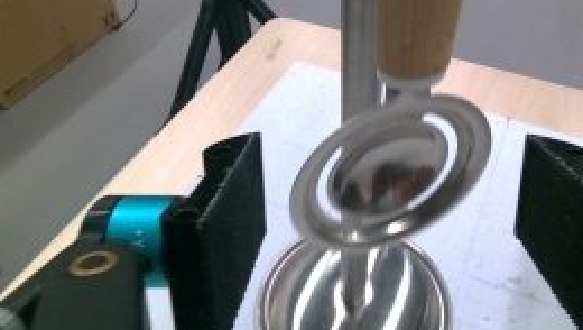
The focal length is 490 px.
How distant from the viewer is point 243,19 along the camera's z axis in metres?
1.348

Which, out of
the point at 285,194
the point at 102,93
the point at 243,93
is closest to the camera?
the point at 285,194

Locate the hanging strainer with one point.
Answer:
[391, 173]

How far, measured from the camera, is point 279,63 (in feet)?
1.959

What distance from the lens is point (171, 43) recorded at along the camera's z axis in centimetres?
168.1

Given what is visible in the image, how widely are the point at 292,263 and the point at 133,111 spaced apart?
1.190 metres

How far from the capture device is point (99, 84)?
156.0 centimetres

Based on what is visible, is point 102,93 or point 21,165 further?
point 102,93

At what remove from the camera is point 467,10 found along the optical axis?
1720 mm

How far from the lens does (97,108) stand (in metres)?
1.480

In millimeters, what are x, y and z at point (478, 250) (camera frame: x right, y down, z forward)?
(156, 71, 393)

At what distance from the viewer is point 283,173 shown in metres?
0.460

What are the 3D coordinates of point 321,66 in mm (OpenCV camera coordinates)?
(38, -121, 588)

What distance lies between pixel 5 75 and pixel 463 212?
1455mm

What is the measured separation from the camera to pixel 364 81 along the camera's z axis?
20.2 cm

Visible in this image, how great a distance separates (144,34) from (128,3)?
23.4 cm

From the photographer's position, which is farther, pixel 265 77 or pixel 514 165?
pixel 265 77
